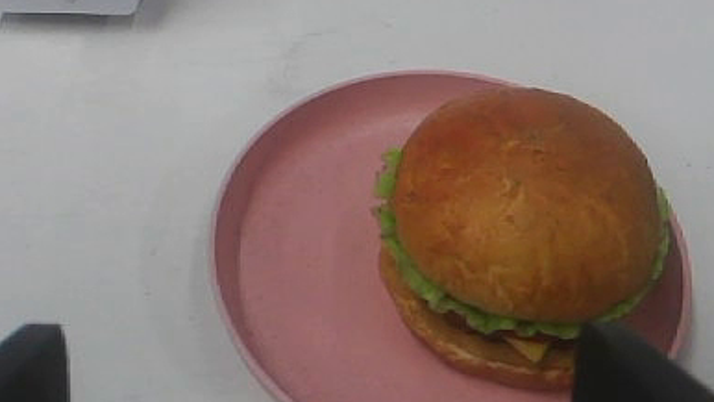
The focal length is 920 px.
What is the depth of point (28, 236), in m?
0.45
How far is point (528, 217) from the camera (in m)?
0.33
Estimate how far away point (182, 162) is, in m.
0.48
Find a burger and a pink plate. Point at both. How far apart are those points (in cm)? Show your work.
Burger: at (526, 228), depth ≈ 32.7 cm
Pink plate: at (319, 334), depth ≈ 40.0 cm
Offset across the image ≈ 9.0 cm
Depth offset = 40.0 − 32.7 = 7.3 cm
Distance = √(offset across the image² + depth offset²) = √(9.0² + 7.3²) = 11.6 cm
